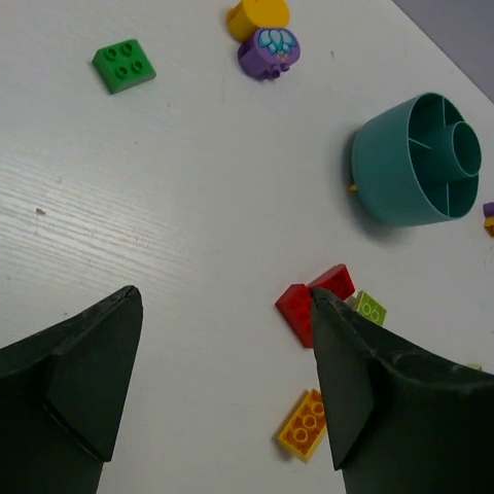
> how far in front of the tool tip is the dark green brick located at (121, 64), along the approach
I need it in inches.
10
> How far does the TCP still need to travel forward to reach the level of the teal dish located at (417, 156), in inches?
11
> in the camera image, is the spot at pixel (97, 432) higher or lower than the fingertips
lower
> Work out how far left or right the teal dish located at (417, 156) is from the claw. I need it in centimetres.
20 right
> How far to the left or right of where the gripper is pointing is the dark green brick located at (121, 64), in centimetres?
9 left
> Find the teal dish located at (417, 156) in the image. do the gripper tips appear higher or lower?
lower
